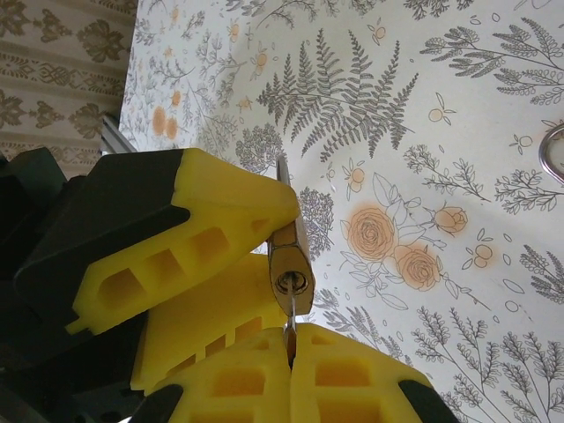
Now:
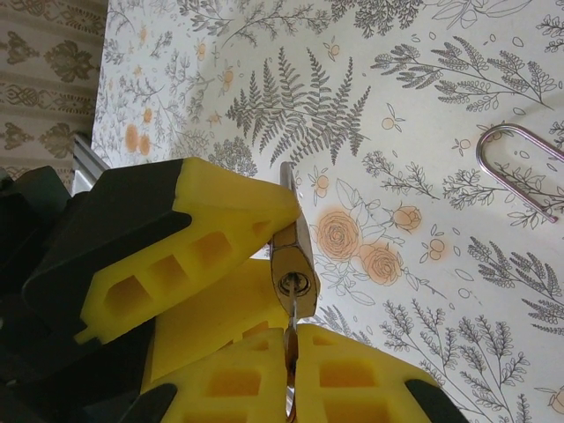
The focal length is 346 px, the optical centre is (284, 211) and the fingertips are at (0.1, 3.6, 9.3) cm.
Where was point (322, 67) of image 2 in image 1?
[365, 51]
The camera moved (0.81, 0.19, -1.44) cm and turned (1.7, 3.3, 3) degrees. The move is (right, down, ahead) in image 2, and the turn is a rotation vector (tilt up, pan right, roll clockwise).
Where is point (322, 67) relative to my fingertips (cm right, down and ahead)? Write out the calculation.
Match in image 1: (365, 51)
Lens distortion: small
Without the rotation = (365, 51) rotated by (-1.7, -3.3, -3) degrees = (335, 62)
Disparity in x = 335 − 322 = 13 px
Pixels from centre = 335 − 284 = 51 px
Depth = (focal length × move right − pixels from centre × move ahead) / disparity = (346 × 0.81 − 51 × (-1.44)) / 13 = (280.26 − (-73.44)) / 13 = 353.7 / 13 = 27.2 cm
Right of the camera = (x − centre x) × depth / focal length = (322 − 284) × 27.2 / 346 = 3.0 cm
Down from the camera = (y − centre y) × depth / focal length = (67 − 211) × 27.2 / 346 = -11.3 cm
From the fingertips = (right, down, depth) − fingertips = (3.0, -11.3, 27.2) − (0.1, 3.6, 9.3) = (2.9, -14.9, 17.9) cm
Between the fingers? no
